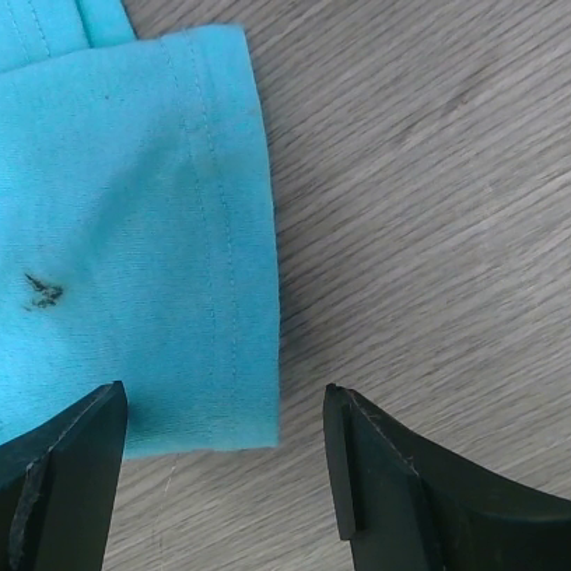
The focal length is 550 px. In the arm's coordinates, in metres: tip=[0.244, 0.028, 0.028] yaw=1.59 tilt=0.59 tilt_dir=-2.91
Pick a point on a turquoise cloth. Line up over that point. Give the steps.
Turquoise cloth: pixel (27, 227)
Spot straight below the gripper: (231, 385)
Error right in the image ≈ -0.057 m
Error up in the image ≈ 0.044 m
Image right, in the arm's axes = (cos(yaw), sin(yaw)) = (cos(1.59), sin(1.59)) = (-0.019, 1.000)
Image up, in the arm's axes = (-sin(yaw), cos(yaw)) = (-1.000, -0.019)
Move = error right * image right + error up * image up = -0.057 * (-0.019, 1.000) + 0.044 * (-1.000, -0.019) = (-0.043, -0.058) m
New position = tip + move = (0.244, 0.028) + (-0.043, -0.058) = (0.201, -0.030) m
Length of the move = sqrt((-0.043)^2 + (-0.058)^2) = 0.072 m
Lined up already (within 0.02 m)? 0.072 >= 0.02, so no
